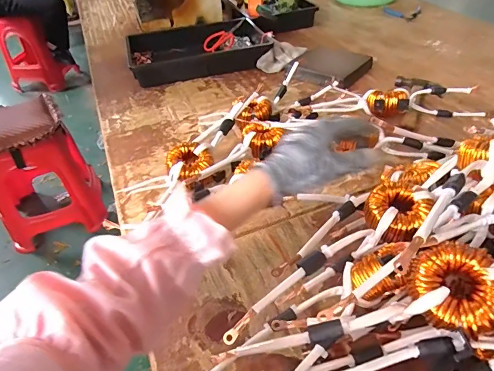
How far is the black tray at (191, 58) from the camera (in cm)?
94.9
